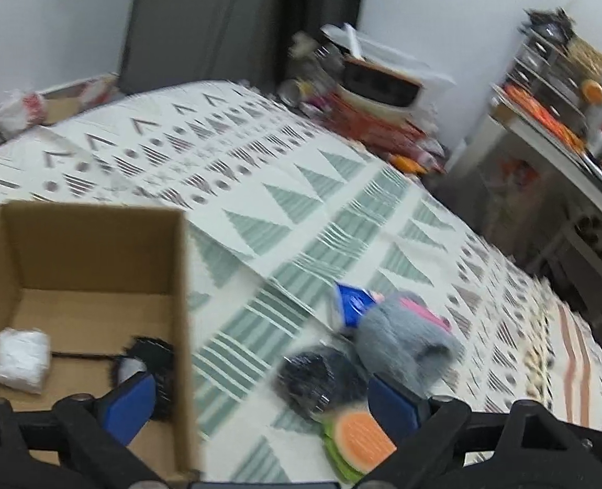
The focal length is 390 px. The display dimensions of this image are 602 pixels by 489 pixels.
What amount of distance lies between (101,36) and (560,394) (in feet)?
5.77

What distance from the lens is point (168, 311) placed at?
0.31 metres

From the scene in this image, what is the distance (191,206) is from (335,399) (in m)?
0.27

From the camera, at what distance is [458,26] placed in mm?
864

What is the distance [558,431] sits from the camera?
73 mm

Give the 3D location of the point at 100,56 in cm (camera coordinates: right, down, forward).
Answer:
(-79.3, -79.9, 131.7)

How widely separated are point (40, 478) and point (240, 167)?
0.49 metres

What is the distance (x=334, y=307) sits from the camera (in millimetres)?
354

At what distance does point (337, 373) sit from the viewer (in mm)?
284

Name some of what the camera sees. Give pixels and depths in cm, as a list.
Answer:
- blue packet (351, 305): 34.8 cm
- open cardboard box (6, 271): 24.0 cm
- black glittery packet (320, 381): 27.4 cm
- plush burger (359, 438): 25.6 cm

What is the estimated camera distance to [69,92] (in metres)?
1.24

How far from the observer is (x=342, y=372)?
0.29 m

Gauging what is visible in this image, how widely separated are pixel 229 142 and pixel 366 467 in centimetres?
45.7

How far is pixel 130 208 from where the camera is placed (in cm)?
26.2

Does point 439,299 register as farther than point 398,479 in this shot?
Yes

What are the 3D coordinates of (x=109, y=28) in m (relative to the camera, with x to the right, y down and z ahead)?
(-0.737, -0.899, 1.261)

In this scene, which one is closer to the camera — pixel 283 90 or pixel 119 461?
pixel 119 461

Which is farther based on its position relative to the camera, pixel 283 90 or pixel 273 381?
pixel 283 90
